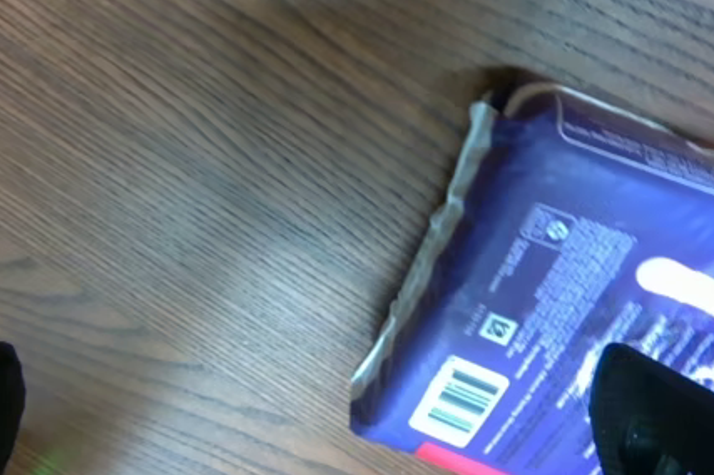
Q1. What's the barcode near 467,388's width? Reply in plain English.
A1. I'd put it at 1.9 cm.

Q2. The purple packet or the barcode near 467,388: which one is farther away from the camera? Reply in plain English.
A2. The barcode, I'd say.

